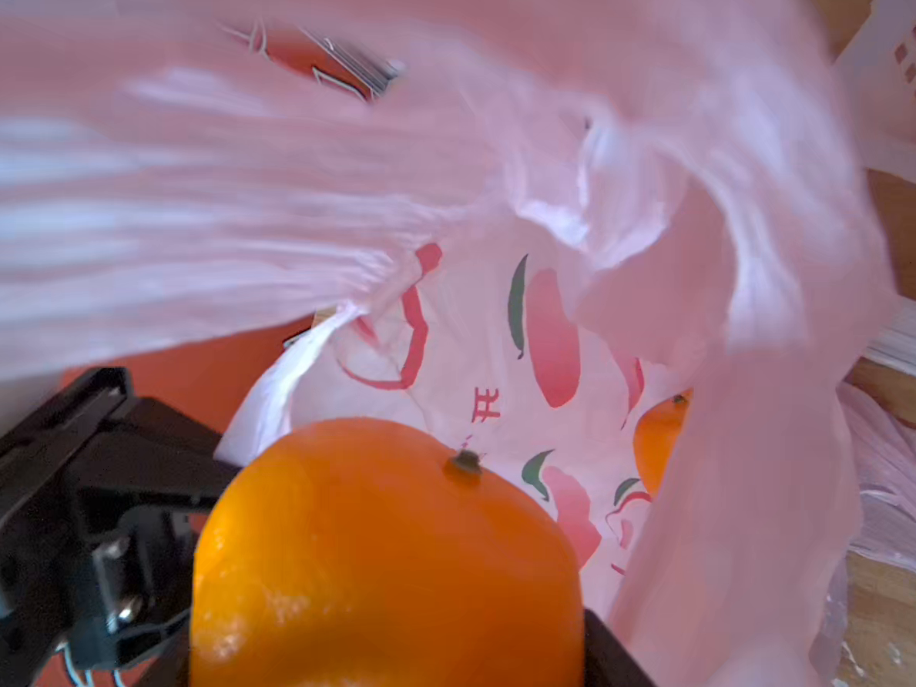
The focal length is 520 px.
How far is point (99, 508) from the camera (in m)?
0.147
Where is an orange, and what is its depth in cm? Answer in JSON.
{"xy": [387, 630], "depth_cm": 7.0}
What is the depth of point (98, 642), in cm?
15.4
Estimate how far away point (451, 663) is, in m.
0.069
